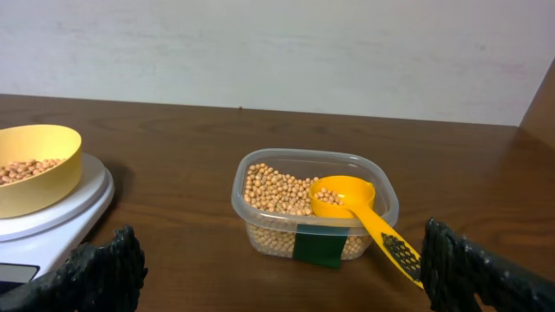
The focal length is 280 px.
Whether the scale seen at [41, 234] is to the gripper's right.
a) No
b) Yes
a
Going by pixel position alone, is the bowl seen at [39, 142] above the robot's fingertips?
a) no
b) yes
b
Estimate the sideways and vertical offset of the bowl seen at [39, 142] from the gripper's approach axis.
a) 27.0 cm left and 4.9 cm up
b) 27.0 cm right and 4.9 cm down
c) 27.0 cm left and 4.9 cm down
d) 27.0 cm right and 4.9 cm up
c
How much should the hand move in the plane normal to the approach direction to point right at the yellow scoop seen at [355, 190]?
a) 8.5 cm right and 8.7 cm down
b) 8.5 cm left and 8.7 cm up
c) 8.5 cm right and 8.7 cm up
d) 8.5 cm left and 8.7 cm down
a
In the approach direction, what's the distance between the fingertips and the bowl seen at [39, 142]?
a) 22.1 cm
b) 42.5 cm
a
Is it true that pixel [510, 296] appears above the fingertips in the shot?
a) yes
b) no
b
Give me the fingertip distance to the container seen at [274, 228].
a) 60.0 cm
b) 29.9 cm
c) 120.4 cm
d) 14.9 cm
d
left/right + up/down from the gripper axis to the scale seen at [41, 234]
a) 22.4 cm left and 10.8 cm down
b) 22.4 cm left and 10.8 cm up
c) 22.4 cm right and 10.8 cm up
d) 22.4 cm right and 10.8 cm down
a
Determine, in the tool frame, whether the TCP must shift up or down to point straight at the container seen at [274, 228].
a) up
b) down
b
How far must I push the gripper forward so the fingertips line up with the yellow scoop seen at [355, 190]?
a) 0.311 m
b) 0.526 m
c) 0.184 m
c
